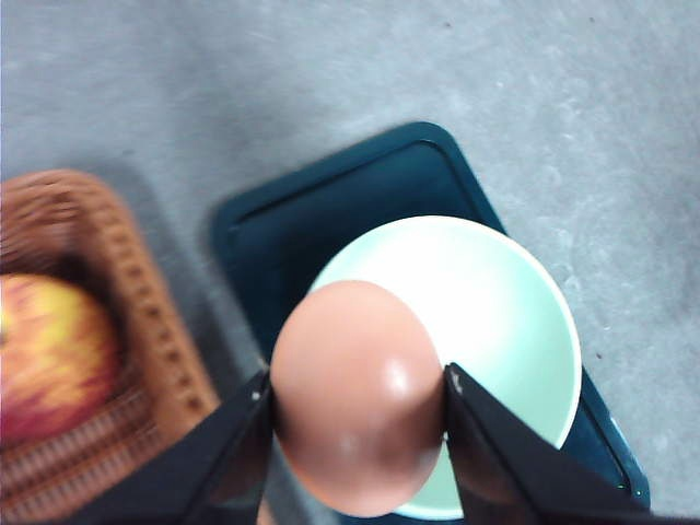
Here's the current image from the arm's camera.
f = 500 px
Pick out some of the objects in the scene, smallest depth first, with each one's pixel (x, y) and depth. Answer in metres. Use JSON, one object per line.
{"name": "red yellow apple", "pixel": [59, 345], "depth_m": 0.203}
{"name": "brown wicker basket", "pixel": [68, 224], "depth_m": 0.242}
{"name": "dark blue tray", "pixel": [271, 241], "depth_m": 0.293}

